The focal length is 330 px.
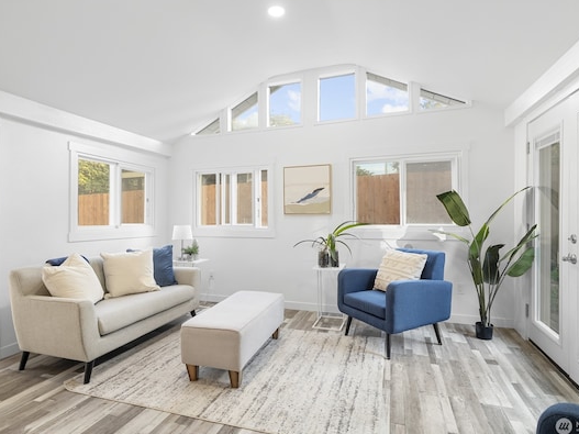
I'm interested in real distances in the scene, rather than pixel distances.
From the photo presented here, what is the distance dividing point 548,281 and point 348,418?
225 centimetres

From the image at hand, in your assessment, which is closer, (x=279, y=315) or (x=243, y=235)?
(x=279, y=315)

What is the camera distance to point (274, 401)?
226 cm

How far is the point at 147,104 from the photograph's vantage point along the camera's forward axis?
3845mm

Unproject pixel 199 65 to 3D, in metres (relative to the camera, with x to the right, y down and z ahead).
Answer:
(-0.95, -1.60, 3.47)

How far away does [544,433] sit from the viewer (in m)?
1.06

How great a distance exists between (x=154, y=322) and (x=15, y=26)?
2.59 metres

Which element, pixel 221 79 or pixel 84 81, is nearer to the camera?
pixel 84 81

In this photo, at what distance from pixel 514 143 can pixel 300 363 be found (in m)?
3.22

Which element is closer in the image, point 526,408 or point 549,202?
point 526,408

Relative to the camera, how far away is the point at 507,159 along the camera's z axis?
368 cm

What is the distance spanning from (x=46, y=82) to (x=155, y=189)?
6.99 ft

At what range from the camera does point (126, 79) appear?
327 cm

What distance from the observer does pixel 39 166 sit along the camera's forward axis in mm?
3268

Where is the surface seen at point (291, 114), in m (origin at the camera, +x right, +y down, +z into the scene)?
(0.03, -1.41, 4.55)

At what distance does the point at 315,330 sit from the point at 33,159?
3.34 m

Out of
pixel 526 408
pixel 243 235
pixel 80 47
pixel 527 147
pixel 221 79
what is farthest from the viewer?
pixel 243 235

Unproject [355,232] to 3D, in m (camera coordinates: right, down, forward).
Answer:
(0.82, 0.19, 4.19)

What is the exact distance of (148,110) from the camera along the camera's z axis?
13.0ft

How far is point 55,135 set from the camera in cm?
343

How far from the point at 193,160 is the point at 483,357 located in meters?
4.29

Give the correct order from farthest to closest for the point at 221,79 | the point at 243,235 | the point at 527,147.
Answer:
the point at 243,235
the point at 221,79
the point at 527,147

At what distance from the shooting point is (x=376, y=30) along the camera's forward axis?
294cm
